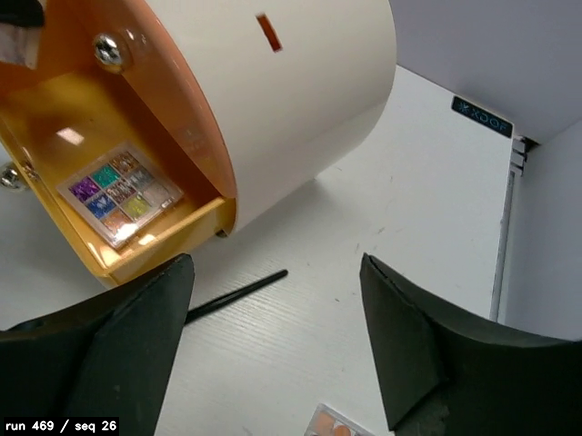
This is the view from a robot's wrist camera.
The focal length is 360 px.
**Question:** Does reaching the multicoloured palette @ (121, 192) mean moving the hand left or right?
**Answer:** Left.

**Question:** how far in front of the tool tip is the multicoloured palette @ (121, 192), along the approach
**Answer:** 12.2 centimeters.

